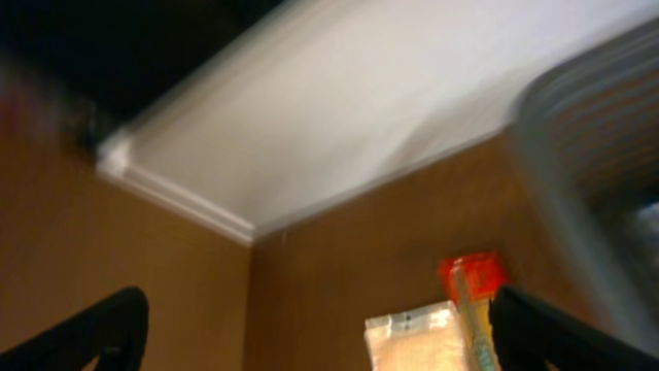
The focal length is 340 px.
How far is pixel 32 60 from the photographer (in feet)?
1.656

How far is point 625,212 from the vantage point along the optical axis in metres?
0.428

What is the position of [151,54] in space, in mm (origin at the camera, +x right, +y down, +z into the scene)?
(-271, -200, 503)

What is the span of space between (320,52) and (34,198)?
543 mm

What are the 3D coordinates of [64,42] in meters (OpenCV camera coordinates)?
(-0.391, -0.210, 0.486)

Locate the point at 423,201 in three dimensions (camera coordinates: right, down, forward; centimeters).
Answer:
(18.1, 3.0, 65.1)

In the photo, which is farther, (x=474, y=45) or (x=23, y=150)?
(x=23, y=150)

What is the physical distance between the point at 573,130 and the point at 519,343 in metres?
0.333

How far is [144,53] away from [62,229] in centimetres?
34.2

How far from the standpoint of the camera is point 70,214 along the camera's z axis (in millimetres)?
595

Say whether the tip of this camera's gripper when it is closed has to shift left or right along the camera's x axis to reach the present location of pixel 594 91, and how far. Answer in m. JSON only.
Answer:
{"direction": "right", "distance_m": 0.245}

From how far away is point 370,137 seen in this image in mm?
619

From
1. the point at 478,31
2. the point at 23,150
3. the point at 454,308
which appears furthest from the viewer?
the point at 23,150

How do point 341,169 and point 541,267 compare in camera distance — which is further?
point 341,169

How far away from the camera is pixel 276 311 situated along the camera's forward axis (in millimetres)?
737

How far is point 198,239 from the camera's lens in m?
0.772

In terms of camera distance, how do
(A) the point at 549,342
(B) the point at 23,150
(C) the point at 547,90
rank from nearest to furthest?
(A) the point at 549,342 → (C) the point at 547,90 → (B) the point at 23,150

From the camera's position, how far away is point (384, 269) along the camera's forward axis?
0.631m

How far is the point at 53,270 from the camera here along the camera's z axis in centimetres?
54.5

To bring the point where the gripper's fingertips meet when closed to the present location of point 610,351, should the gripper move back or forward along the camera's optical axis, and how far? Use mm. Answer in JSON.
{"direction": "back", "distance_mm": 34}

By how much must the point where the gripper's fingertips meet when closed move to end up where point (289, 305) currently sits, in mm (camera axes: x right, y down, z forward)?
(-87, 225, 628)

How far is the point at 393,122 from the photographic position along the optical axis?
23.26 inches

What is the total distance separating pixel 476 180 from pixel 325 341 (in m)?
0.410

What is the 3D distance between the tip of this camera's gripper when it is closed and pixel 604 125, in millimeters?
384

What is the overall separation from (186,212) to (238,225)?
126 mm

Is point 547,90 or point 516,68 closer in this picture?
point 547,90

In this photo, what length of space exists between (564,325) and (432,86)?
0.511 m
